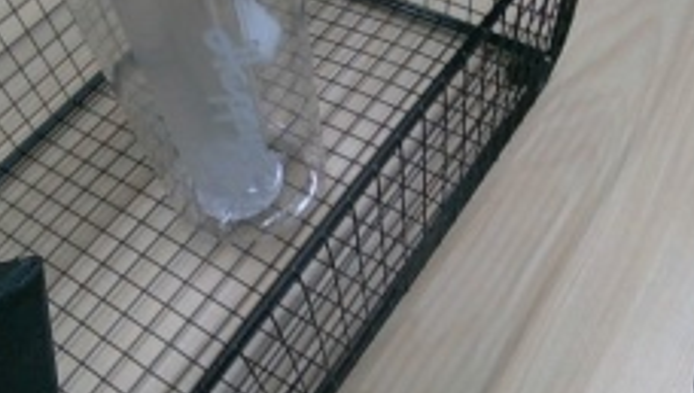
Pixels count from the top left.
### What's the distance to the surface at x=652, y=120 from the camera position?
The surface at x=652, y=120 sits about 0.324 meters away.

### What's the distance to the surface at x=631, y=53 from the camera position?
The surface at x=631, y=53 sits about 0.348 meters away.

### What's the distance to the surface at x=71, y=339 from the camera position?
The surface at x=71, y=339 sits about 0.279 meters away.

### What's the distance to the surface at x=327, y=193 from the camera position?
The surface at x=327, y=193 sits about 0.310 meters away.

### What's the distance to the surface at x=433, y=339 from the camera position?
The surface at x=433, y=339 sits about 0.271 meters away.

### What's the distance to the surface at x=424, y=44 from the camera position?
The surface at x=424, y=44 sits about 0.361 meters away.

